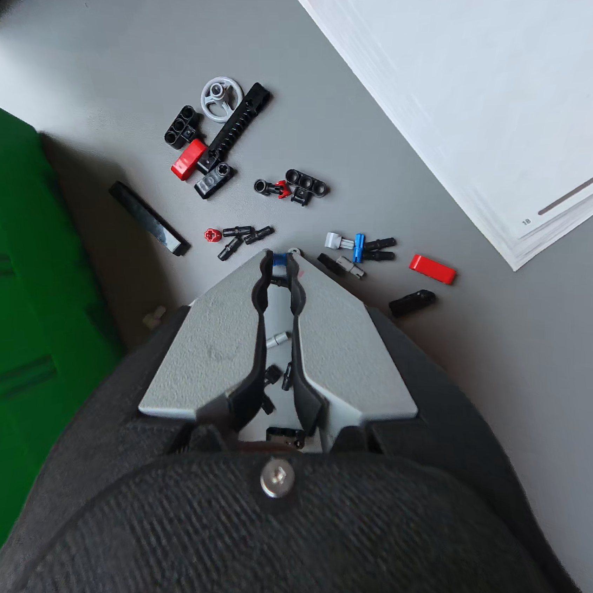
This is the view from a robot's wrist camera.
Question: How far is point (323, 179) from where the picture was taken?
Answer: 15.5 centimetres, roughly.

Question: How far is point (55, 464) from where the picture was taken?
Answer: 5.4 centimetres, roughly.

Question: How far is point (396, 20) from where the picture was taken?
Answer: 13.9 centimetres, roughly.

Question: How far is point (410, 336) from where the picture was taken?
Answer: 16.7 centimetres, roughly.

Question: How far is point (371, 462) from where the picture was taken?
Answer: 5.5 centimetres, roughly.

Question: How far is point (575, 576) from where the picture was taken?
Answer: 18.6 centimetres, roughly.

